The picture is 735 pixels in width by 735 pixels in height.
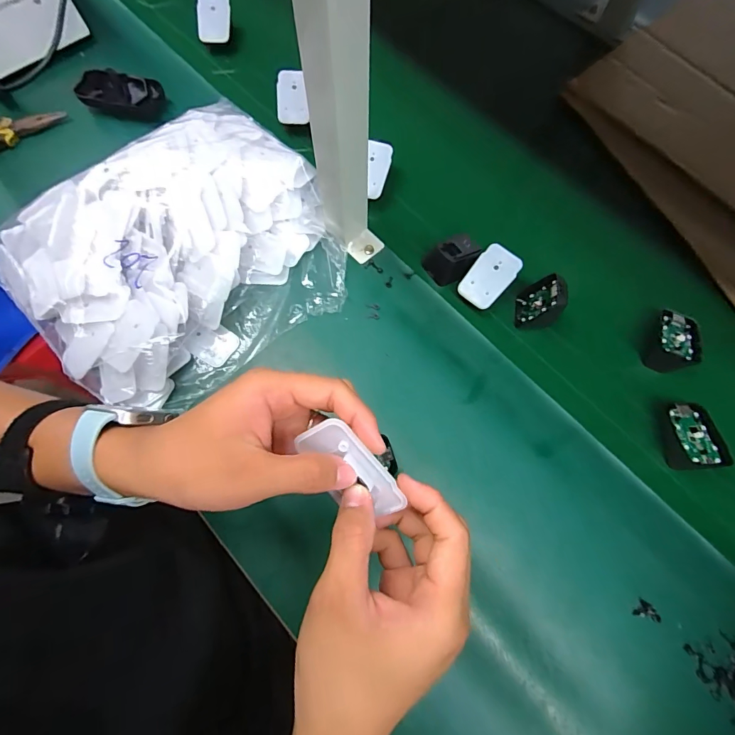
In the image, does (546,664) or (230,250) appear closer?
(546,664)

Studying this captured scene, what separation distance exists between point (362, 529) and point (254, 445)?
0.238ft

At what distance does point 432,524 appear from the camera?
0.710 ft

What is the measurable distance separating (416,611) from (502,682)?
0.25 meters

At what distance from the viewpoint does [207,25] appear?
57.8 cm

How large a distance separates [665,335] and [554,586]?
0.29 metres

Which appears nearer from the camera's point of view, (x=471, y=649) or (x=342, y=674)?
(x=342, y=674)

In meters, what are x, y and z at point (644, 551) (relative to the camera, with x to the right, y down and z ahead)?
(0.269, 0.178, 0.389)

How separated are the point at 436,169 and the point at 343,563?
1.912 feet

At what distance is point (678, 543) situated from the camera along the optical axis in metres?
0.39

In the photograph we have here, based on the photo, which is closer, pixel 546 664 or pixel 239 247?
pixel 546 664

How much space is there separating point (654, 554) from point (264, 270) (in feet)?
1.64

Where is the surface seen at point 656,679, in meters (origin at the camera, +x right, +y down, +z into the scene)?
(0.262, 0.283, 0.362)

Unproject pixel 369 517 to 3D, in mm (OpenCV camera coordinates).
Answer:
(1, 81, 218)

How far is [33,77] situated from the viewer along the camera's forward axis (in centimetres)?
56.5

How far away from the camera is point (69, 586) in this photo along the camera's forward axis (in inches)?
9.46

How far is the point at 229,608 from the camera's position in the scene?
0.36 m

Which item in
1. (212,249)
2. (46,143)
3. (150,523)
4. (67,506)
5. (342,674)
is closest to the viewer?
(342,674)

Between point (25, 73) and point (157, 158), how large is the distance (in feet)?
1.09

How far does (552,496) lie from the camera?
15.83 inches

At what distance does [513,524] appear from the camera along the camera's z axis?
0.39m

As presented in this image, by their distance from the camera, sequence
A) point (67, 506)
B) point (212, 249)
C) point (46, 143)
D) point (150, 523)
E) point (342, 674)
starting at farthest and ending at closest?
1. point (46, 143)
2. point (212, 249)
3. point (150, 523)
4. point (67, 506)
5. point (342, 674)

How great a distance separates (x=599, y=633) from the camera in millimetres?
367
